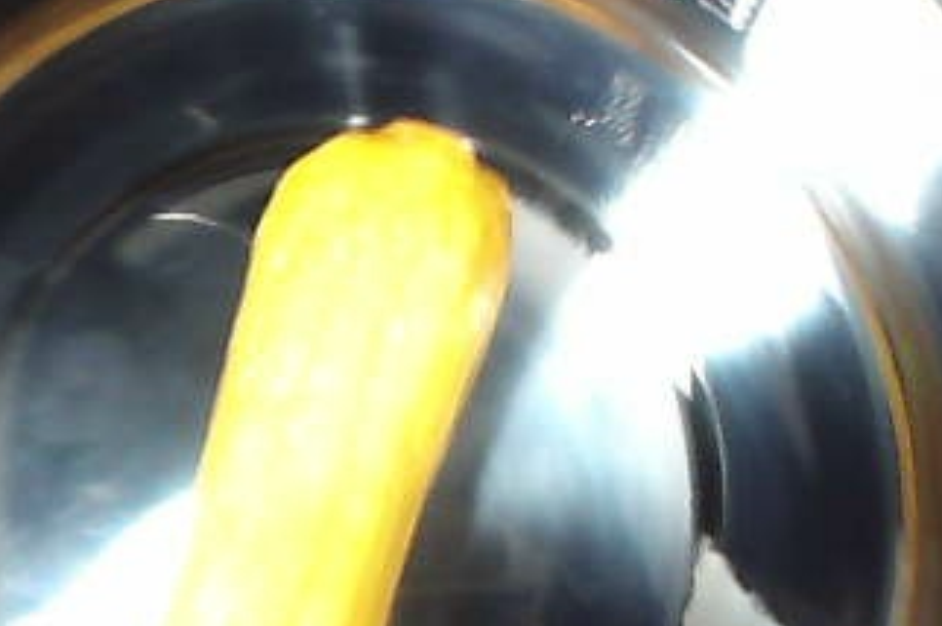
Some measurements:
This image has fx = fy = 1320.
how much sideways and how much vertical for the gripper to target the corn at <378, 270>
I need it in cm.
Translate 0.7 centimeters right and 1.0 centimeters up.
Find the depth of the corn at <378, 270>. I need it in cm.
Approximately 19.4 centimeters.
